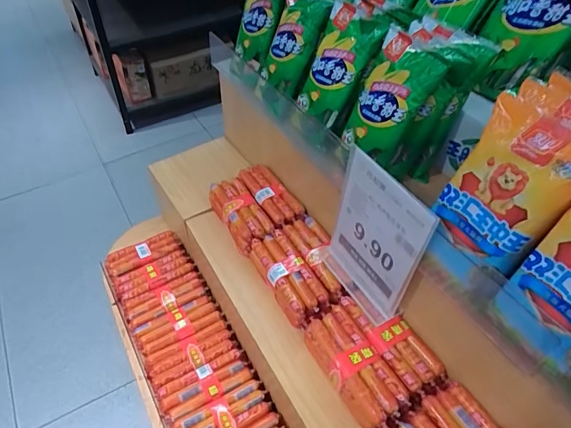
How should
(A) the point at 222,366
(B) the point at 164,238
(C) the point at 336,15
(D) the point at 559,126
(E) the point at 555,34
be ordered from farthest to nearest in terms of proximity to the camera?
(B) the point at 164,238
(A) the point at 222,366
(C) the point at 336,15
(E) the point at 555,34
(D) the point at 559,126

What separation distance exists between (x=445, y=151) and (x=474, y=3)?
0.212 metres

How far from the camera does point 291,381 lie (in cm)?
65.4

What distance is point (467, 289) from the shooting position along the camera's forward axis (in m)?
0.509

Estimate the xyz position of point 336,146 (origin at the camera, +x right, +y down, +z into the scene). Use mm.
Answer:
(77, -104, 665)

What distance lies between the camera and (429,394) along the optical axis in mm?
586

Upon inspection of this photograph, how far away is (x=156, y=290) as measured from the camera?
2.853 feet

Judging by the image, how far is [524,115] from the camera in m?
0.451

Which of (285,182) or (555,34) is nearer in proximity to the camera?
(555,34)

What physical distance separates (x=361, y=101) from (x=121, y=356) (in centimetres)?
146.9

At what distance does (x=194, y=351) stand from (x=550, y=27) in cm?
73.2

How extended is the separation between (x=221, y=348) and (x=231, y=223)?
240 mm

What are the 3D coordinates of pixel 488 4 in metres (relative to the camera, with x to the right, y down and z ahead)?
(0.281, -0.294, 0.625)

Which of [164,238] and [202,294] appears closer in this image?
[202,294]

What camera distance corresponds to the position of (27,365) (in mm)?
1639

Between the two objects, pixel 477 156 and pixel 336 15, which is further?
pixel 336 15

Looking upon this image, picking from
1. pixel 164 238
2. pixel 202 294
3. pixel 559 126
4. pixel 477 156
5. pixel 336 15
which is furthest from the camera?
pixel 164 238

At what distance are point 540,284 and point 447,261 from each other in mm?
93

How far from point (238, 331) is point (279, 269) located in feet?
0.713

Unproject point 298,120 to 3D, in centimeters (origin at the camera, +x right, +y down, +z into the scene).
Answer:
(2.0, -16.0, 72.9)

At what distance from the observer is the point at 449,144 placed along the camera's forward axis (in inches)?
24.88

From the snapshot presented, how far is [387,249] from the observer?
0.575 m

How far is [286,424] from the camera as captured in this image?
0.706 meters
